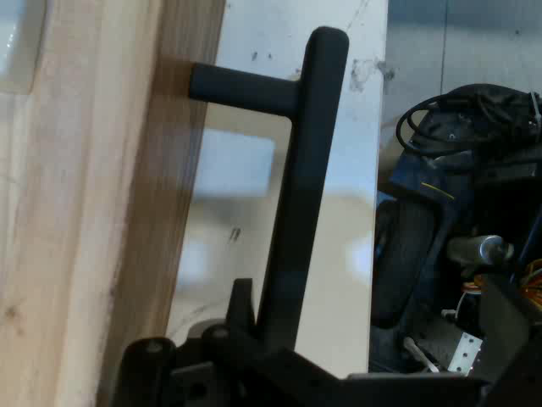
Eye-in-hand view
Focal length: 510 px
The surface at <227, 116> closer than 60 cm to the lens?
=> Yep
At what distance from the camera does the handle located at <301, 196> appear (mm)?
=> About 194 mm
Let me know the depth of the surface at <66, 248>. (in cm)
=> About 13.7 cm
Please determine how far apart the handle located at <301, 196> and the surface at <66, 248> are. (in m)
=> About 0.088 m
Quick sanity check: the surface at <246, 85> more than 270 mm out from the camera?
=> Nope
